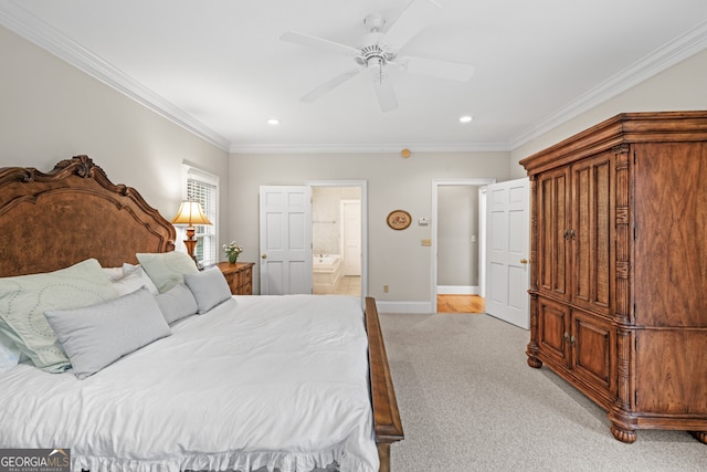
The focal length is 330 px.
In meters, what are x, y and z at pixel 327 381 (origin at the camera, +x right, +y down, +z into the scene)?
(-0.11, 0.60, 1.33)

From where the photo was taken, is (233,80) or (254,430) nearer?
(254,430)

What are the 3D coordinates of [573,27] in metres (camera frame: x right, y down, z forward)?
(1.45, -1.37, 2.14)

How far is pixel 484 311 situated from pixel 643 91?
3.49m

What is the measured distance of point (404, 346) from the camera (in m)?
3.65

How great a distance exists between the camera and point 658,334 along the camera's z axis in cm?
201

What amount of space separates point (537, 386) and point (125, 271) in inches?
136

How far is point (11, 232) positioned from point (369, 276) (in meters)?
4.00

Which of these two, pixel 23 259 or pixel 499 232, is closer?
pixel 23 259

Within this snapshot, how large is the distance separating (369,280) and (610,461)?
11.6ft

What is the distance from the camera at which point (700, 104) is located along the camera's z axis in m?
2.24

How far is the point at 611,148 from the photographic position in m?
2.12

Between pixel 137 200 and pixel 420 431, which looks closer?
pixel 420 431

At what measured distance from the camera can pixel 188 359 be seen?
5.05ft

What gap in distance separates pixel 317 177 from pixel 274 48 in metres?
2.77

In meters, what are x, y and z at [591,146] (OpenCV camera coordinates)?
(1.67, -0.63, 2.29)

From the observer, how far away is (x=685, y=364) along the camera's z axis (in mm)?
1998

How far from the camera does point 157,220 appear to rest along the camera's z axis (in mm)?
3137

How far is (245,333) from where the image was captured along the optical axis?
76.2 inches

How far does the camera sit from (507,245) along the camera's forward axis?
4527mm

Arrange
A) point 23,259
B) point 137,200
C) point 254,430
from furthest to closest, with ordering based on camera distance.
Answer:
1. point 137,200
2. point 23,259
3. point 254,430

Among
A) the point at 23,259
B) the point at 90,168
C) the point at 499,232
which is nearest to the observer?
the point at 23,259

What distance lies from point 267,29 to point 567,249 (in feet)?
9.16
